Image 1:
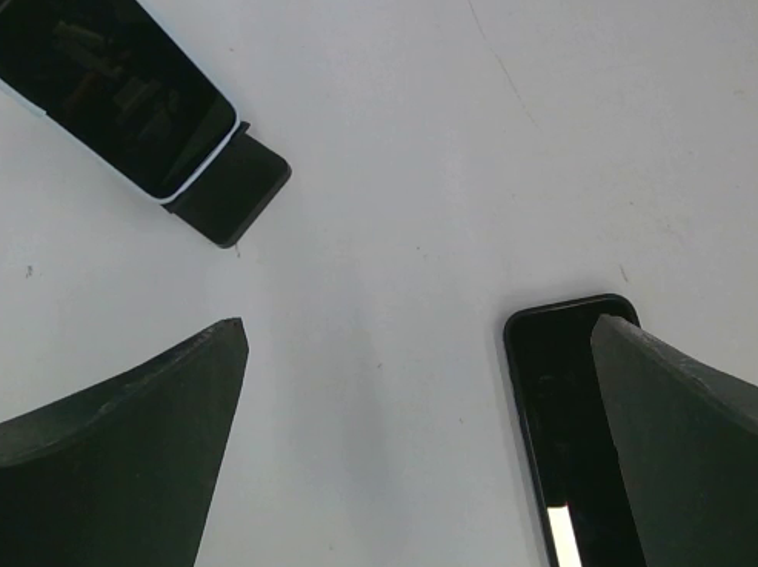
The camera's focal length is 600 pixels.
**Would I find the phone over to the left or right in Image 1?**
left

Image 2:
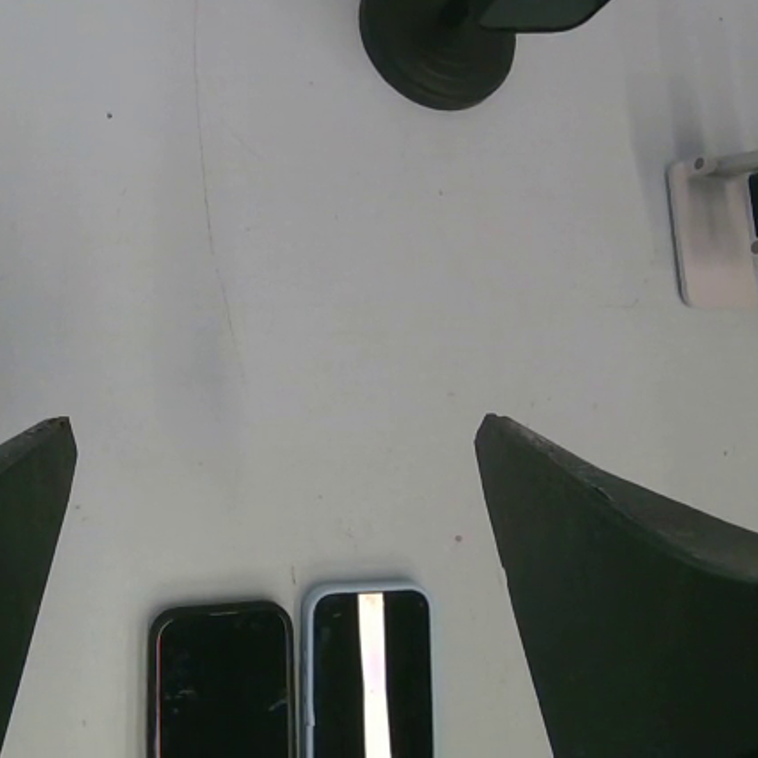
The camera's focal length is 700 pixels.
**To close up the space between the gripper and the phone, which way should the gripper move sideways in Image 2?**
left

